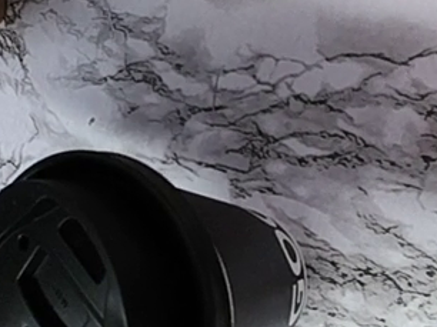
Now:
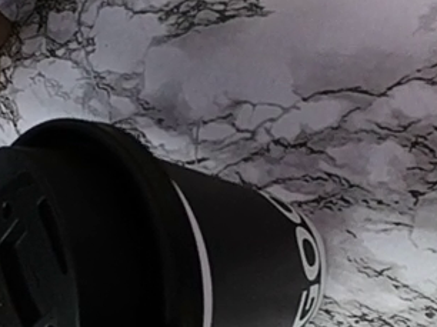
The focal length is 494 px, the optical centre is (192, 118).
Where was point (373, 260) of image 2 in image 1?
[381, 218]
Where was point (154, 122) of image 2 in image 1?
[173, 67]
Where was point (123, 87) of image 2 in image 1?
[142, 30]
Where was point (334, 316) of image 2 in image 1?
[340, 268]
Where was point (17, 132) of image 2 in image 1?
[24, 68]
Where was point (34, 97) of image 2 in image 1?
[44, 33]
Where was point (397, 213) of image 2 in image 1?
[408, 175]
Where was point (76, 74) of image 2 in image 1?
[91, 14]
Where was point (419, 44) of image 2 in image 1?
out of view
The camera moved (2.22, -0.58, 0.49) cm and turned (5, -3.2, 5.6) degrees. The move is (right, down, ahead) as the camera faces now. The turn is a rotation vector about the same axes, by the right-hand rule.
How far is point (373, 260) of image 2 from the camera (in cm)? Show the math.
Match in image 1: (381, 218)
Lens distortion: too large to triangulate
Depth by eye ≈ 17.2 cm
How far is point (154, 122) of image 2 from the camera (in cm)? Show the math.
Match in image 1: (173, 67)
Lens distortion: small
Without the rotation = (173, 67) rotated by (-5, 3.2, -5.6) degrees = (198, 111)
Parallax in x = 198 − 154 = 44 px
Pixels from centre = 198 − 192 = 6 px
Depth = (focal length × move right − pixels from centre × move ahead) ÷ parallax = (494 × 2.22 − 6 × 0.49) ÷ 44 = (1096.68 − 2.94) ÷ 44 = 1093.74 ÷ 44 = 24.9 cm
